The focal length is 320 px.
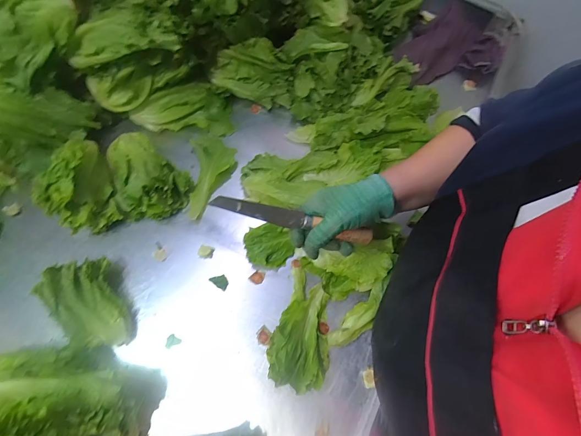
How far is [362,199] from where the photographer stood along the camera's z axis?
367 mm

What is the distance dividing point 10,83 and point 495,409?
0.68m

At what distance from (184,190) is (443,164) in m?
0.38

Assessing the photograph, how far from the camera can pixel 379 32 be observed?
0.65 m

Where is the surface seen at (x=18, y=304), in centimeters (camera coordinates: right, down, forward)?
(-40.9, 13.1, 47.7)

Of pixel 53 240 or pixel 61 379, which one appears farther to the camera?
pixel 53 240

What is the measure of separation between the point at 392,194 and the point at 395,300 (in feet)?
0.40

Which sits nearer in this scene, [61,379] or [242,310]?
[61,379]

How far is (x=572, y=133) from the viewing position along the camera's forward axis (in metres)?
0.23

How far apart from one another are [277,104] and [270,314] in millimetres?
395

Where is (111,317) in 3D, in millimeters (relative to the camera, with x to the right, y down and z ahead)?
(-243, 135, 431)

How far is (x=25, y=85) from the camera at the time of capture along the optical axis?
0.47m

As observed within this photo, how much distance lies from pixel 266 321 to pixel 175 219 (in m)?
0.22

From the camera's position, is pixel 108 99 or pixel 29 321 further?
pixel 108 99

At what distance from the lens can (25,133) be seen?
503 millimetres

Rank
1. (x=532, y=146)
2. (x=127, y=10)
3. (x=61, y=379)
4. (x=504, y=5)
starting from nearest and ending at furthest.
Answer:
(x=532, y=146) → (x=61, y=379) → (x=127, y=10) → (x=504, y=5)

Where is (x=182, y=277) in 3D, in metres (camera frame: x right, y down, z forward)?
(-0.167, 0.092, 0.490)

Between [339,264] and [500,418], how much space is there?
298mm

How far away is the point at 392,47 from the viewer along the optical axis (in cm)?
66.4

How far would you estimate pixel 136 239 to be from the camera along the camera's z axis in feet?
1.68

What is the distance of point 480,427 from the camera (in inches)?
7.83

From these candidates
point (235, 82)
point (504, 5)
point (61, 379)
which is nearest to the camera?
point (61, 379)

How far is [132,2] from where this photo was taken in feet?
1.46
